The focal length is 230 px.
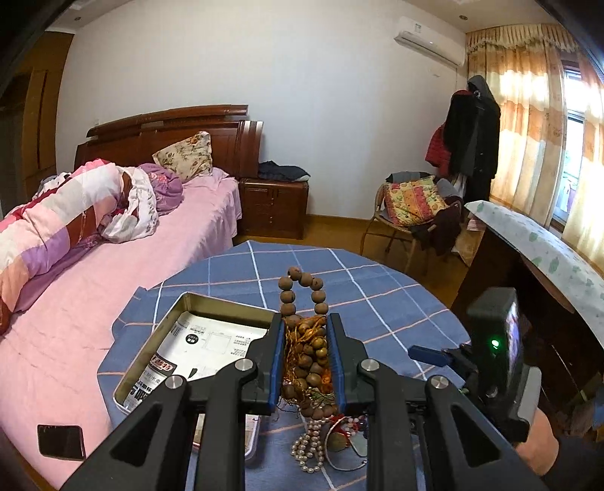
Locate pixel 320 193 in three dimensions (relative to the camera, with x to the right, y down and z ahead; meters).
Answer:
(0.154, -0.649, 2.183)

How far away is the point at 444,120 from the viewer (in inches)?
71.44

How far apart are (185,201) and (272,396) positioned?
54.50 inches

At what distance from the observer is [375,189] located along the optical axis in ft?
7.27

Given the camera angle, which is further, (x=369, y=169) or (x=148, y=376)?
(x=369, y=169)

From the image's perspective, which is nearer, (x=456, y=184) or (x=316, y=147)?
(x=456, y=184)

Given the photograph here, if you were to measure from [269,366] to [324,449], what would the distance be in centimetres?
19.4

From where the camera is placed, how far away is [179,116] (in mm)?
1466

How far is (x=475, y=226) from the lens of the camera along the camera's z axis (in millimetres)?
1079

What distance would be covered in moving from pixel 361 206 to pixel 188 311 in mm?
2212

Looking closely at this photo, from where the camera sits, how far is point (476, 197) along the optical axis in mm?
1527

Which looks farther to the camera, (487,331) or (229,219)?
(229,219)

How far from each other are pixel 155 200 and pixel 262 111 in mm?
1310

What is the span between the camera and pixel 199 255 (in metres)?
0.86

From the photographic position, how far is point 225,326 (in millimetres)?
319

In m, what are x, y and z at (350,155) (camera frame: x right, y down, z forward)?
(0.435, -0.989, 2.008)

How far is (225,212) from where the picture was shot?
1272mm
